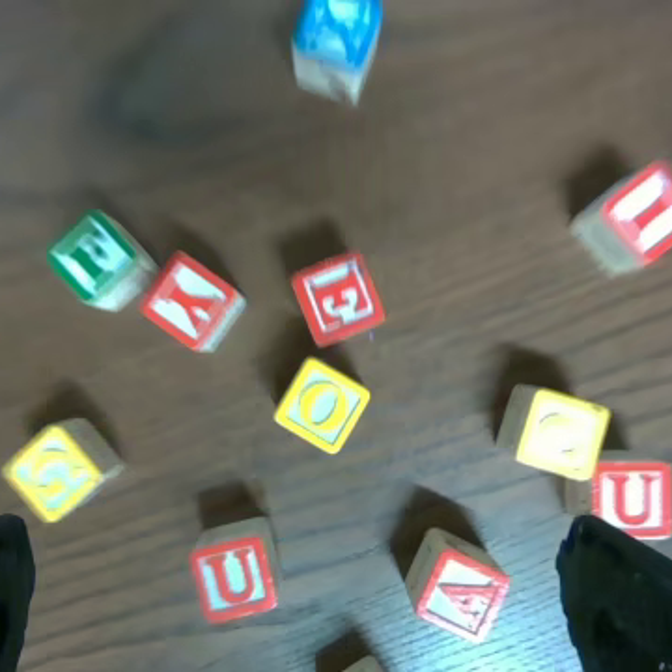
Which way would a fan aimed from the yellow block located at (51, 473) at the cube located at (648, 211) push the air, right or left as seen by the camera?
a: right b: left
a
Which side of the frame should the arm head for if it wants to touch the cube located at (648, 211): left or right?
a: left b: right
b
